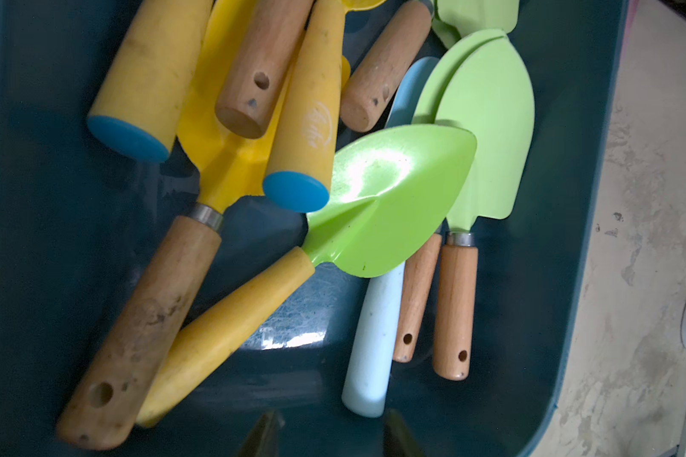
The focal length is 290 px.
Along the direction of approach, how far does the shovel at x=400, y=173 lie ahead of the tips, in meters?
0.097

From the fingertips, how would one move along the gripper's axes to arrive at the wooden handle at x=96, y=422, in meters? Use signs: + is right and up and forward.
[-0.085, -0.012, +0.001]

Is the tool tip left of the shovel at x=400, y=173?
Yes.

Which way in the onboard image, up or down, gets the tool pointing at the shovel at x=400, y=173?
up

